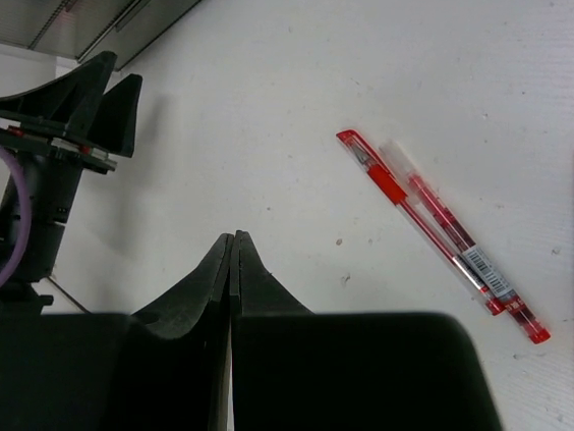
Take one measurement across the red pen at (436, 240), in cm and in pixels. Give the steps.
True size ~ 14.6 cm
Endpoints: (345, 130), (497, 314)
Size in pixels = sqrt((497 - 345)**2 + (314 - 130)**2) = 239 px
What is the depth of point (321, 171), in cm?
30.6
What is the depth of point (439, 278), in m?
0.249
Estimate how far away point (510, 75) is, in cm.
22.4
